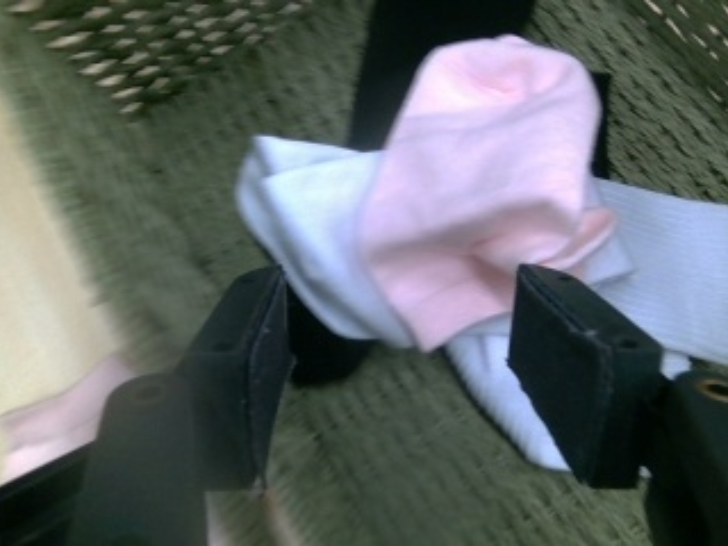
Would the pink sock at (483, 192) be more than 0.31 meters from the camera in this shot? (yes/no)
no
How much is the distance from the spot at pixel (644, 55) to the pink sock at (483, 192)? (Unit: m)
0.142 meters
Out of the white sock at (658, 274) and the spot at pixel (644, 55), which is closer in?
the white sock at (658, 274)
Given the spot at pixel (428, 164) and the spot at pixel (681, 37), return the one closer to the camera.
the spot at pixel (428, 164)
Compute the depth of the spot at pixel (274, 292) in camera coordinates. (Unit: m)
0.094 meters
